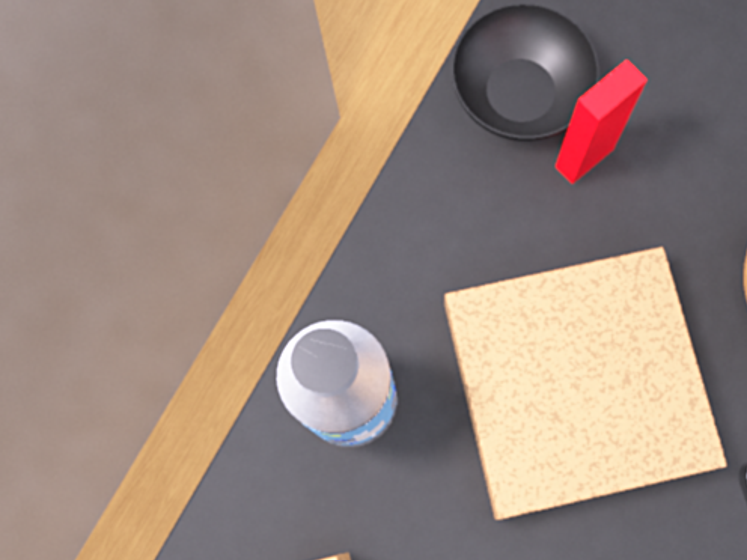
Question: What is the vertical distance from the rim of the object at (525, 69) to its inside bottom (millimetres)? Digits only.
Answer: 25

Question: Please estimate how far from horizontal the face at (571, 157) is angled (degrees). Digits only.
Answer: 90

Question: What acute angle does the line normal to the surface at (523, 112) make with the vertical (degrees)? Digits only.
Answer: 0

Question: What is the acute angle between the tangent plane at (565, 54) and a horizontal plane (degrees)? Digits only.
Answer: 39

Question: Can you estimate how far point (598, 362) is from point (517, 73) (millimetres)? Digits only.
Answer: 202

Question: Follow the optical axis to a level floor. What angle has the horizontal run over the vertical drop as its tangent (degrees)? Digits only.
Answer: 17

